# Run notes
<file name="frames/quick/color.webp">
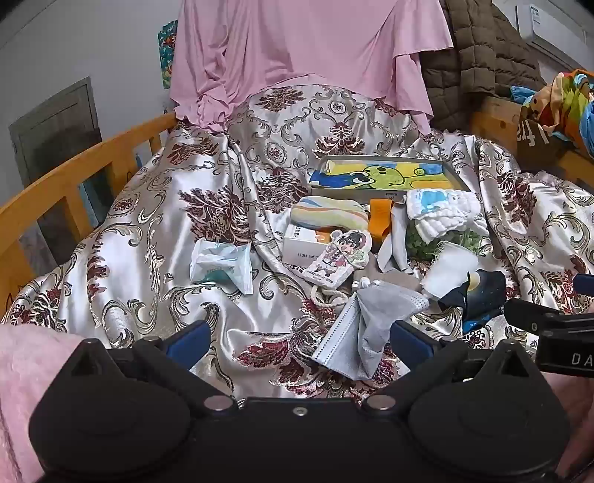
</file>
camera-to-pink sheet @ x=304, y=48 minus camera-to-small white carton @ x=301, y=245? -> 59.6 centimeters behind.
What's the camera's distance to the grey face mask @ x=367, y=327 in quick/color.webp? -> Somewhere near 19.7 centimeters.
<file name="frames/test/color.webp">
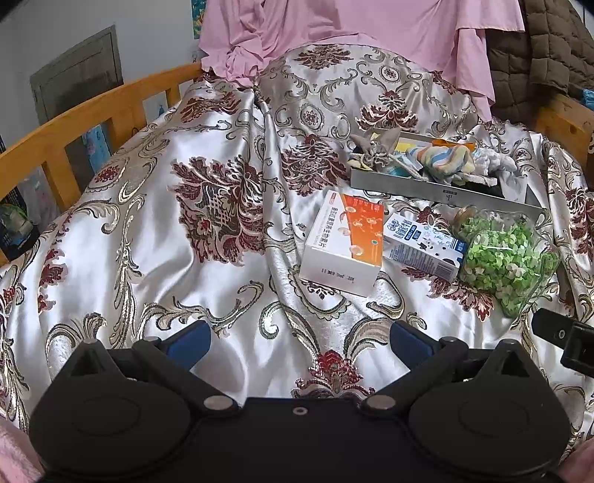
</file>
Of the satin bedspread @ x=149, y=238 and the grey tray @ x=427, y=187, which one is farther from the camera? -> I'd go with the grey tray.
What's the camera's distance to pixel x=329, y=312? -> The camera is 24.1 centimeters from pixel x=329, y=312.
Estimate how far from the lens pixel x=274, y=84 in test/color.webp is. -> It's 63.4 centimeters away.
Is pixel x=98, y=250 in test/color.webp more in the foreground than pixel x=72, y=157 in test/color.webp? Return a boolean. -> True
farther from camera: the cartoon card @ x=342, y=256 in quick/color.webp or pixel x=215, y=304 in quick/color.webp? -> Farther: the cartoon card @ x=342, y=256 in quick/color.webp
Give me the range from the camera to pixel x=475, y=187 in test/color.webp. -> Maybe 40.7 centimeters.
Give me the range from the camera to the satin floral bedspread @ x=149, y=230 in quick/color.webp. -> Its depth is about 36.9 centimeters.
